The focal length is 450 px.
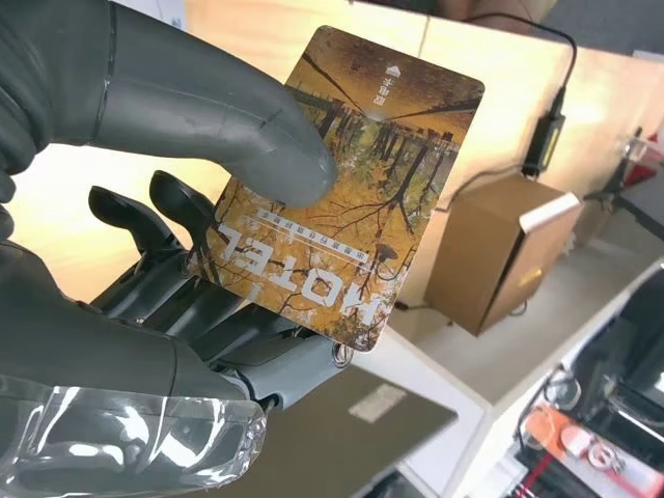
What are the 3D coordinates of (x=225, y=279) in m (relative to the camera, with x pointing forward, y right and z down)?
(0.129, -0.031, 0.009)

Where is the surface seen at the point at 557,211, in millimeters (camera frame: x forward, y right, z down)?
(679, 338, -57)

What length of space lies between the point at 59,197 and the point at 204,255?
256 millimetres

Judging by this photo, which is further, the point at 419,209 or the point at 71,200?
the point at 71,200

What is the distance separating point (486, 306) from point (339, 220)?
64.8 centimetres

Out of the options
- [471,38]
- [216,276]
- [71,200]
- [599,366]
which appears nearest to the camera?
[216,276]

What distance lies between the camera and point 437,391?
23.02 inches

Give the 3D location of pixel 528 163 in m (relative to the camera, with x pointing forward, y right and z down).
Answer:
(0.775, 0.335, -0.146)

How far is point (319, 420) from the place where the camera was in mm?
413

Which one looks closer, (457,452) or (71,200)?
(71,200)

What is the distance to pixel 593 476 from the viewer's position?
0.657 m

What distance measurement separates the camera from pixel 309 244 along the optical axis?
0.424 feet

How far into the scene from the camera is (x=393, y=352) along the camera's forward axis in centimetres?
63.0

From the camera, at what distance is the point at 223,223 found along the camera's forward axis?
131mm

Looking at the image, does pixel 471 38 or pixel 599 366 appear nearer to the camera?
pixel 471 38

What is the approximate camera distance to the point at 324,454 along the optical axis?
1.190ft

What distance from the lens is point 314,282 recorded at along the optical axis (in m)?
0.128

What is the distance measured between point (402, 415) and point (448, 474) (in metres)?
0.259

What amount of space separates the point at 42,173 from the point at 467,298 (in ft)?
2.056

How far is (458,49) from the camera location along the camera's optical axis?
511 millimetres

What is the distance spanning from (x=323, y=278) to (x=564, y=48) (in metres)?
0.708

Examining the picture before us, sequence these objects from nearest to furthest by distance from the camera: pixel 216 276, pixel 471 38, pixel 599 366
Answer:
pixel 216 276
pixel 471 38
pixel 599 366

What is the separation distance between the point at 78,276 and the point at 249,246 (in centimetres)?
30.0
